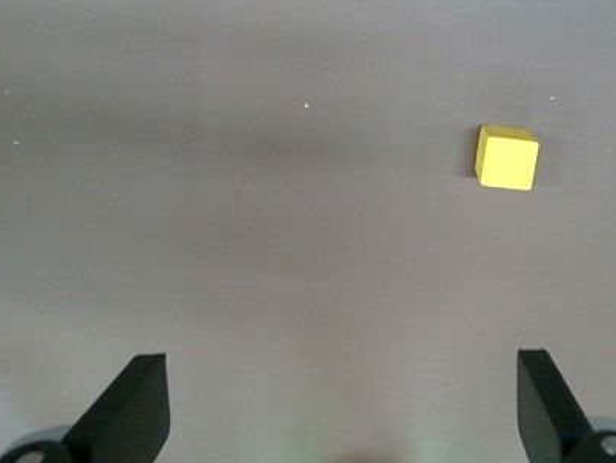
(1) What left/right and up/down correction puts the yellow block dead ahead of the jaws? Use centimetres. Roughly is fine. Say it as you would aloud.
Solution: Thirteen centimetres right, then one centimetre up.
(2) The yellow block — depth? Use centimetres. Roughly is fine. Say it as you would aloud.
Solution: Fifty-six centimetres.
